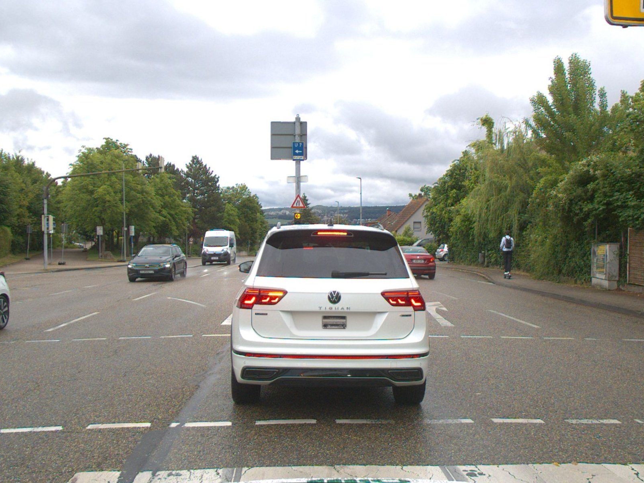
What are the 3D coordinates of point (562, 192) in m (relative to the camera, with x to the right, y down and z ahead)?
(7.79, -1.50, 21.05)

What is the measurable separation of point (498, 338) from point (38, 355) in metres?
6.97

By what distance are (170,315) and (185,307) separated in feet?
6.40

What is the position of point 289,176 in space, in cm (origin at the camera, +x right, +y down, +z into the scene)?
(-180, -342, 3564)

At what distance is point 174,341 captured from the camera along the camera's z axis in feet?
33.0

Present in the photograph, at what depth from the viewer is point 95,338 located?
10.6 m

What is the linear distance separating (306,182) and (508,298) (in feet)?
61.6

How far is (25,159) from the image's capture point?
68.6 meters

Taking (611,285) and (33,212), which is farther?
(33,212)

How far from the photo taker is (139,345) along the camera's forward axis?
9716mm

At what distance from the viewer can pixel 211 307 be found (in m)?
15.2

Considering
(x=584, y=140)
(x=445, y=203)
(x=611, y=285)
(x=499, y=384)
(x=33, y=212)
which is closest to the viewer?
(x=499, y=384)

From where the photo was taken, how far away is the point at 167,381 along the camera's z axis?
7.12 metres

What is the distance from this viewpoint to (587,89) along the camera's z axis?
23.4m

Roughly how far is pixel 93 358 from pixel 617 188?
16474 mm

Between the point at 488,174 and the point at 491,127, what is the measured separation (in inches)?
332

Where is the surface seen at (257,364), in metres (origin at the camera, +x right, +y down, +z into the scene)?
(-0.52, 0.96, 5.32)

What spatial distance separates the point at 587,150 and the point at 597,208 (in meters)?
5.22

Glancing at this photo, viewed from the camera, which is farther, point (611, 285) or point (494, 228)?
point (494, 228)

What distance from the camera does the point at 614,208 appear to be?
2111 centimetres

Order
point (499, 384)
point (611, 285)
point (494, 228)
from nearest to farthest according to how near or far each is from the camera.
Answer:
point (499, 384), point (611, 285), point (494, 228)

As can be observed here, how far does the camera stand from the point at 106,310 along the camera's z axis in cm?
1500

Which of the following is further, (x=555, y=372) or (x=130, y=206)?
(x=130, y=206)
